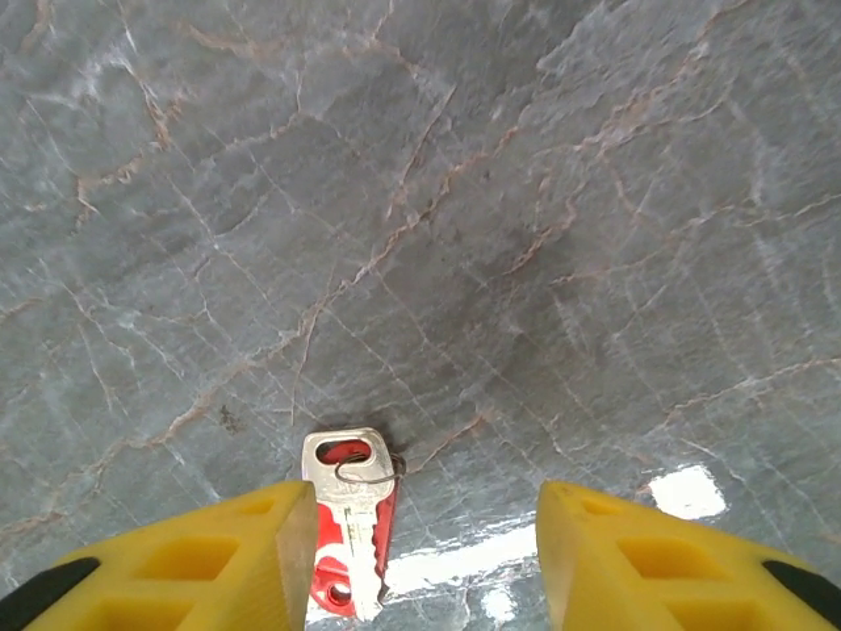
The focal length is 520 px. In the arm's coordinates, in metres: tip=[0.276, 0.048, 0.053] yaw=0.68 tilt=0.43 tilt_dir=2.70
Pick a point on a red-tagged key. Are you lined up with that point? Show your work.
Red-tagged key: at (347, 506)
Where the gripper would land: (457, 437)
Offset right in the image ≈ -0.028 m
Offset up in the image ≈ -0.019 m
Image right, in the arm's axes = (cos(yaw), sin(yaw)) = (cos(0.68), sin(0.68)) = (0.778, 0.629)
Image up, in the arm's axes = (-sin(yaw), cos(yaw)) = (-0.629, 0.778)
Move = offset right × image right + offset up × image up = -0.028 × (0.778, 0.629) + (-0.019) × (-0.629, 0.778) = (-0.010, -0.032) m
Goal = tip + move = (0.276, 0.048) + (-0.010, -0.032) = (0.266, 0.016) m
Length of the move = √((-0.010)² + (-0.032)²) = 0.034 m
Lined up (within 0.02 m)? 0.034 ≥ 0.02, so no
